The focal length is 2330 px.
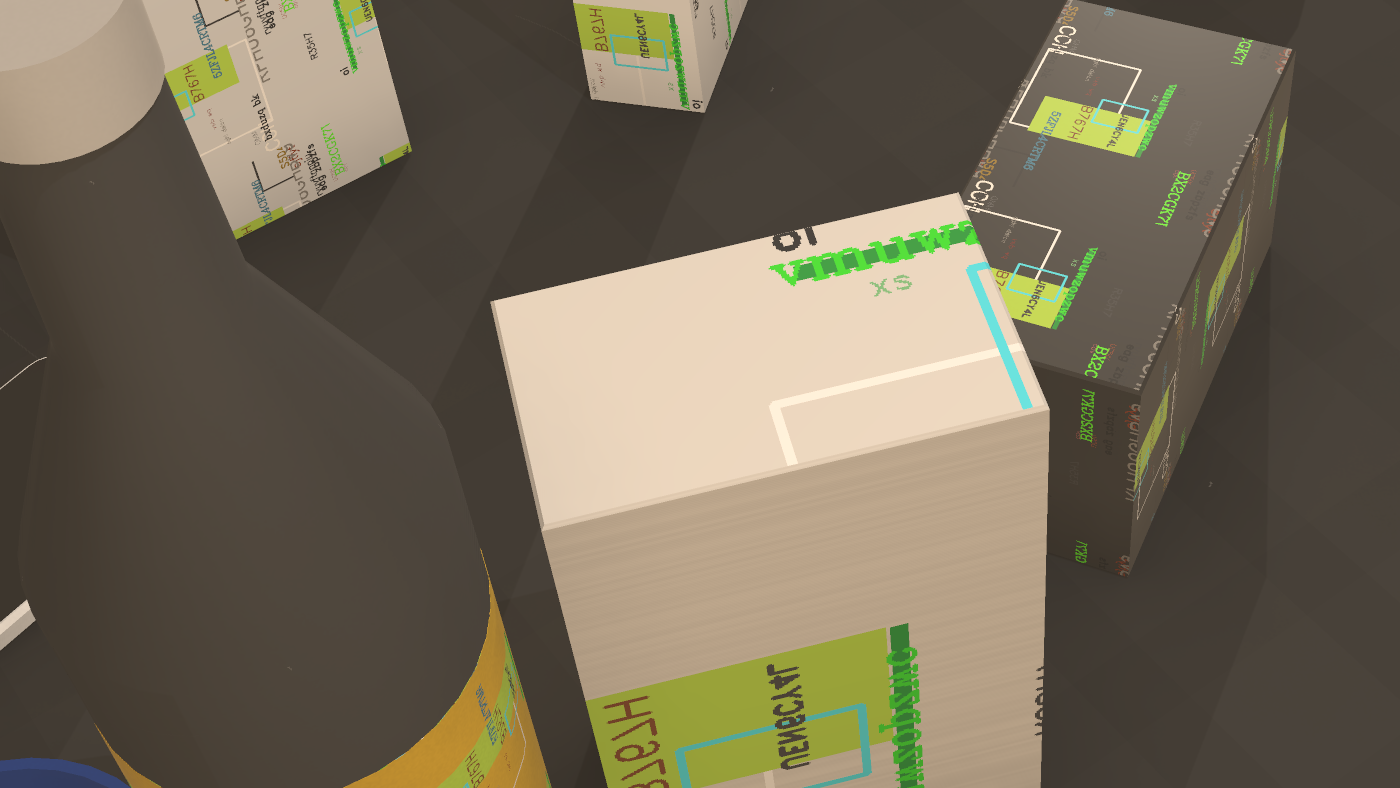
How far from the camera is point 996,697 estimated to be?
1.654ft

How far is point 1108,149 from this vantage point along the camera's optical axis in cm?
58.8

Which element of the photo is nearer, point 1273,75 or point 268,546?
point 268,546

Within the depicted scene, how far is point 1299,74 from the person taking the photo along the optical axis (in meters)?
0.70

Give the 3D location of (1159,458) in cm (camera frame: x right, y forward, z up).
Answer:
(11.6, 58.8, -1.6)

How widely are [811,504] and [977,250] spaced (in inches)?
2.46

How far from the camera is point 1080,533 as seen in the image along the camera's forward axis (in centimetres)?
58.9

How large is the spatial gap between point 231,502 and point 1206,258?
289 mm

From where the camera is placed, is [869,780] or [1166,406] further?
[1166,406]

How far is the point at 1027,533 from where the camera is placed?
46.0 centimetres

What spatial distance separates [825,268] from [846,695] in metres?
0.09

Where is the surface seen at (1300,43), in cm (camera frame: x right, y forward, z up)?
(18.4, 71.3, 10.7)

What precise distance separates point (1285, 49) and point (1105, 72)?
0.154 feet

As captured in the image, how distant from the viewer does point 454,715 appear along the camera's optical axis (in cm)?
41.5

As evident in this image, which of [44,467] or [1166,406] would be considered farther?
[1166,406]

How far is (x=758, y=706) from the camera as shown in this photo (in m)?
0.49

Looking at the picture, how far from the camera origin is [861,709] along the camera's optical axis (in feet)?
1.63
